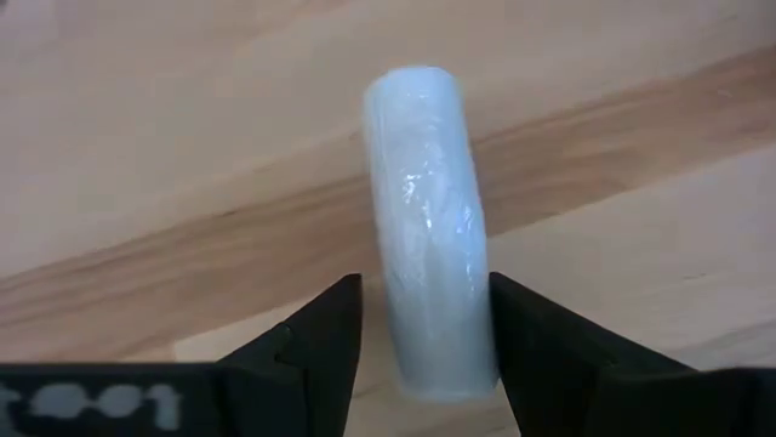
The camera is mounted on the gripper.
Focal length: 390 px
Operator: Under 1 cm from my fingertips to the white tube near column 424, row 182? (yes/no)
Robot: no
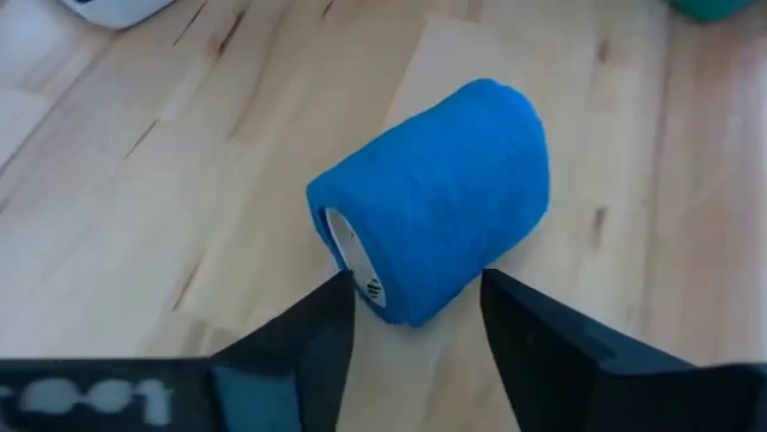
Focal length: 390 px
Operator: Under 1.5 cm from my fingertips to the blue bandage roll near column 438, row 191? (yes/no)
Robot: no
